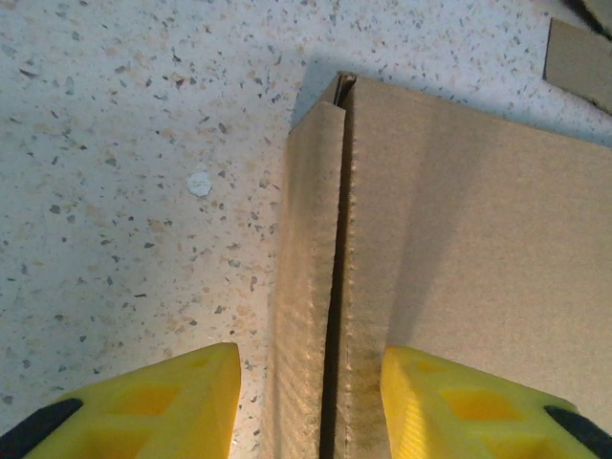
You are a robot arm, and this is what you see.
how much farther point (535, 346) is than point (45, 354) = 2.2cm
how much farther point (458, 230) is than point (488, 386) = 4.3cm
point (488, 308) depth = 11.5cm
